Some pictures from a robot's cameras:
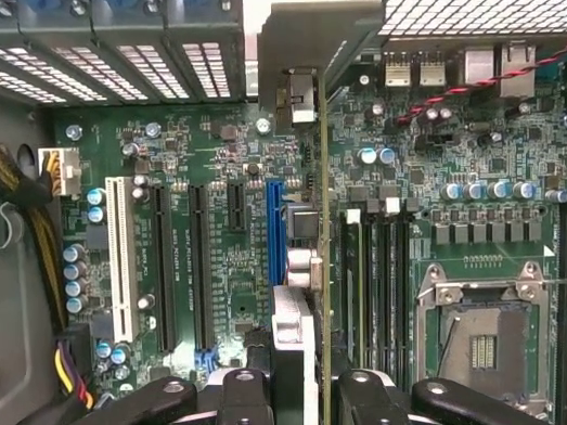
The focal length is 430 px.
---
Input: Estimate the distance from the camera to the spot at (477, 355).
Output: It's 245 mm away.
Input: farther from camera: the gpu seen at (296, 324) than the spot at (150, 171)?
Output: No.
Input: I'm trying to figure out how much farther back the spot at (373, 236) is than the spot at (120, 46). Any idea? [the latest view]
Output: It's 103 mm deeper.
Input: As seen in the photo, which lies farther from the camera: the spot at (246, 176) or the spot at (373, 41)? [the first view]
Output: I'd go with the spot at (246, 176).
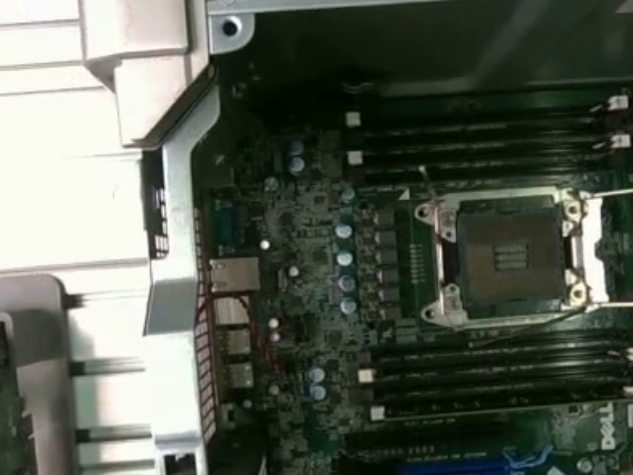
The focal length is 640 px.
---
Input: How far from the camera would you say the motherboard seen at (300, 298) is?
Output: Estimated at 350 mm.
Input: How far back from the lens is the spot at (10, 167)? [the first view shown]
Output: I'd say 159 mm.
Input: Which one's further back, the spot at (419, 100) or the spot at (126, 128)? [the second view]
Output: The spot at (419, 100) is further away.
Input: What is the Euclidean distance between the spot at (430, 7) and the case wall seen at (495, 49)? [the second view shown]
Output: Somewhere around 88 mm.
